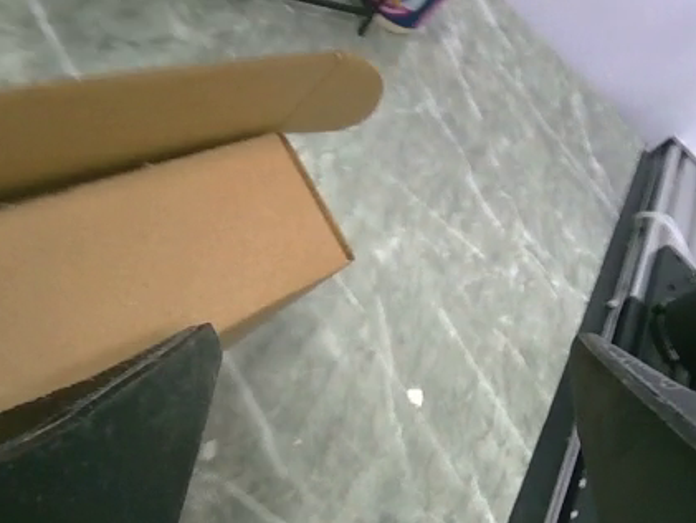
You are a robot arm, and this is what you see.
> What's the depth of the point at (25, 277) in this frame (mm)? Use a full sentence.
From where the picture was taken, the point at (25, 277) is about 157mm away.
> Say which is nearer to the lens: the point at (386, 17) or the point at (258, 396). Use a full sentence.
In this photo, of the point at (386, 17) and the point at (258, 396), the one closer to the camera is the point at (258, 396).
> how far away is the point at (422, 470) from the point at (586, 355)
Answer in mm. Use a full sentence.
The segment joining the point at (586, 355) and the point at (422, 470) has a length of 179mm.
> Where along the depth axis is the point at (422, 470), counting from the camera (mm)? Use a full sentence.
The image puts the point at (422, 470) at a depth of 296mm.
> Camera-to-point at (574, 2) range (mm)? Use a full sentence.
From the lens, the point at (574, 2) is about 612mm away.
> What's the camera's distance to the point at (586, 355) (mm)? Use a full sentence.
The point at (586, 355) has a depth from the camera of 135mm.
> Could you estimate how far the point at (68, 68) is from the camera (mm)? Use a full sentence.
Along the camera's viewing axis, the point at (68, 68) is 315mm out.
